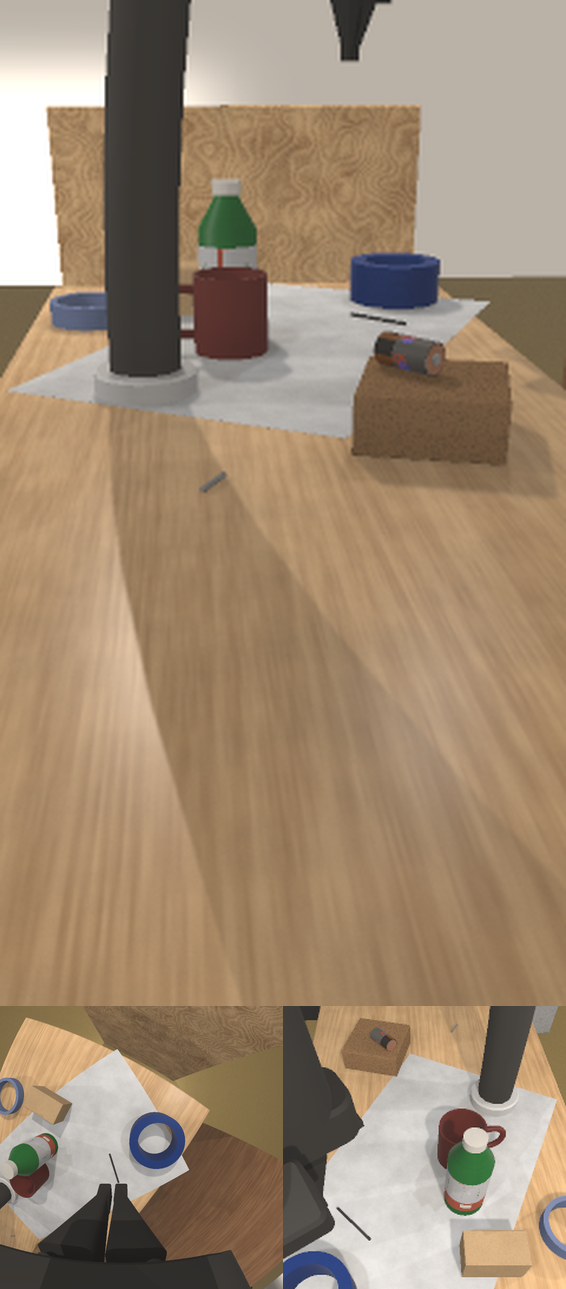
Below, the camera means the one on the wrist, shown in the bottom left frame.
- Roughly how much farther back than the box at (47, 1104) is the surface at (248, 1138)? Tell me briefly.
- Something like 94.0 cm.
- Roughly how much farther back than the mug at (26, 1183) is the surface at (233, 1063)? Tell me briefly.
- Something like 69.9 cm.
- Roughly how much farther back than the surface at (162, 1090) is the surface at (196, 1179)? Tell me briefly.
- Something like 30.1 cm.
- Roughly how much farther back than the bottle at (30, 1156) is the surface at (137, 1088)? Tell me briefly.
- Something like 8.4 cm.
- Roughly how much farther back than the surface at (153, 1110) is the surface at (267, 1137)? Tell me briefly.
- Something like 87.9 cm.
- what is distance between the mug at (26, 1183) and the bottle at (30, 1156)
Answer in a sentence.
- They're about 16.1 cm apart.
